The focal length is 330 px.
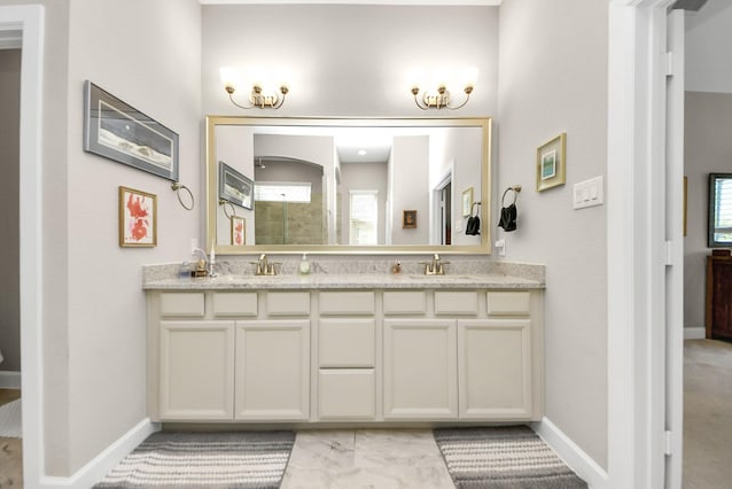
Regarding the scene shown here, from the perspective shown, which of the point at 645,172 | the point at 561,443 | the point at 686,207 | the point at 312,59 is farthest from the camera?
the point at 686,207

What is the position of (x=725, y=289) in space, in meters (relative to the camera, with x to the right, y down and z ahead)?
(3.87, 0.49, 3.53)

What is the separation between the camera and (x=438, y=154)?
8.06 feet

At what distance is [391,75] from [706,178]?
394cm

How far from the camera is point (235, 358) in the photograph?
183 centimetres

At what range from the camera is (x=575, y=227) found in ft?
5.18

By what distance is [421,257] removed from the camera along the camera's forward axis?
244 cm

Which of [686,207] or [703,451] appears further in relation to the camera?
[686,207]

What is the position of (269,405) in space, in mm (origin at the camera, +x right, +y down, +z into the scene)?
(-541, 898, 1830)

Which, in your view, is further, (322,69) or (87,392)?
(322,69)

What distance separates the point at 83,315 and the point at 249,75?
6.09 feet

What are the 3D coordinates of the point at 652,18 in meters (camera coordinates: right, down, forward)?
(1.11, -0.88, 1.28)

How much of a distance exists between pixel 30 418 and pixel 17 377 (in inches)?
65.6

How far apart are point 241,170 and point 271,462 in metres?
1.88

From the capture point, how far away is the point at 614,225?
4.37ft

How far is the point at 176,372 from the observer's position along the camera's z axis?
5.97 ft

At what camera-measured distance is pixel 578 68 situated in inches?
61.7

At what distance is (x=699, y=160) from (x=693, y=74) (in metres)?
0.97

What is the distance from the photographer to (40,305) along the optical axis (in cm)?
134

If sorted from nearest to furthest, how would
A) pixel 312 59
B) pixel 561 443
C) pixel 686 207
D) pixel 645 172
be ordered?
pixel 645 172 < pixel 561 443 < pixel 312 59 < pixel 686 207

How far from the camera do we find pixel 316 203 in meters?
2.44

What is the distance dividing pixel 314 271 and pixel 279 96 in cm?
132

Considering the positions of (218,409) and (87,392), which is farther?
(218,409)
